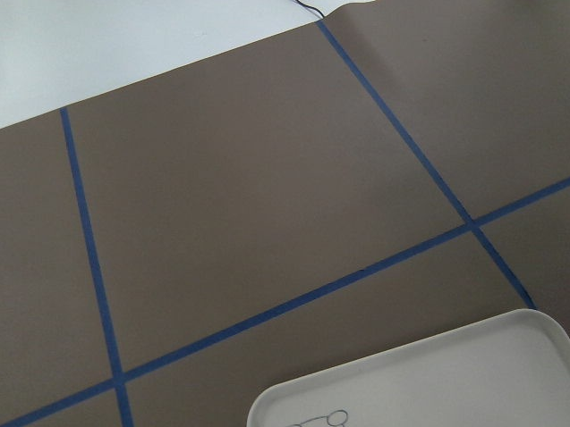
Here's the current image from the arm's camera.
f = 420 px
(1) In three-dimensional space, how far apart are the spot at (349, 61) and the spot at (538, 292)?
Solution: 385 mm.
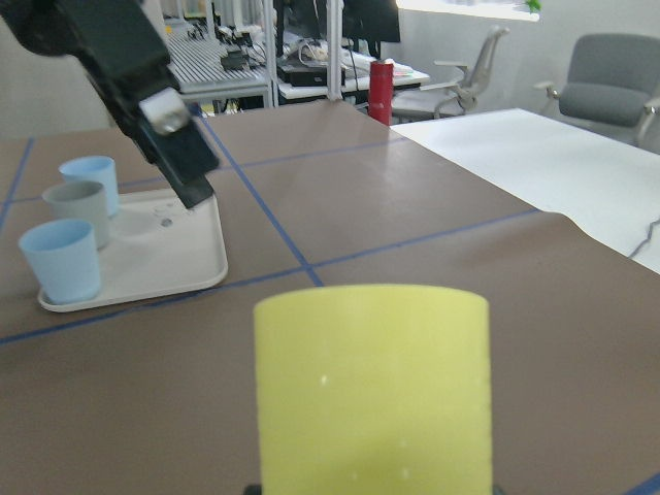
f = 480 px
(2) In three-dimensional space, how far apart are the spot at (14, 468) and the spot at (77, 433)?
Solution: 50 mm.
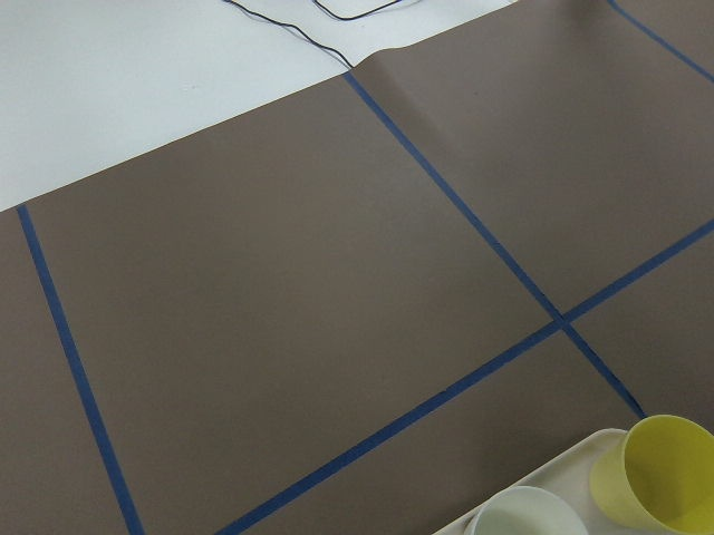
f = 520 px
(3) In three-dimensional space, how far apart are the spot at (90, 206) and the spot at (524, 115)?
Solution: 499 mm.
